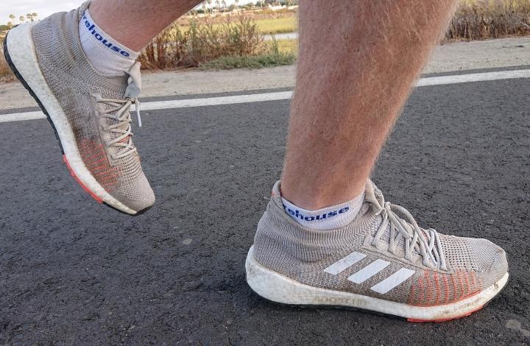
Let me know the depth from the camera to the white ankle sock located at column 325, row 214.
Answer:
About 86.9 cm.
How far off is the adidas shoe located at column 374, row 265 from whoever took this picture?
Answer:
About 89.1 cm.
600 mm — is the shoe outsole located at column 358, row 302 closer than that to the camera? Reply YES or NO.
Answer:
NO.
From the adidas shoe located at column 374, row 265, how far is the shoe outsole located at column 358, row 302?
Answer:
About 4.7 cm.
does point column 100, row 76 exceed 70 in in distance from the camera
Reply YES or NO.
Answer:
NO.
